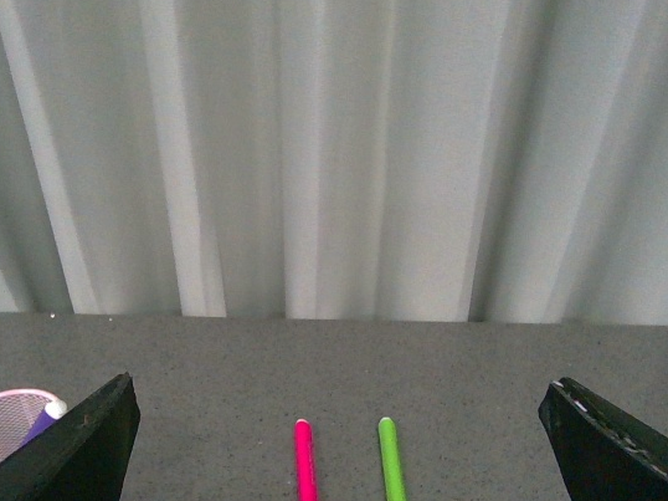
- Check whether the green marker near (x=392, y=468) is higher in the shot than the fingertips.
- No
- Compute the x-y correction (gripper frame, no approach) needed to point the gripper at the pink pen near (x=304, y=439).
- Right 0.3 cm, then down 28.5 cm
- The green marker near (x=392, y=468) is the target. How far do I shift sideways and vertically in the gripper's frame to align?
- Right 7.9 cm, then down 28.5 cm
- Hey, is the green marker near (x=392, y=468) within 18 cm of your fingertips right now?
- No
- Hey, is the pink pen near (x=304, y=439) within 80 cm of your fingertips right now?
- Yes
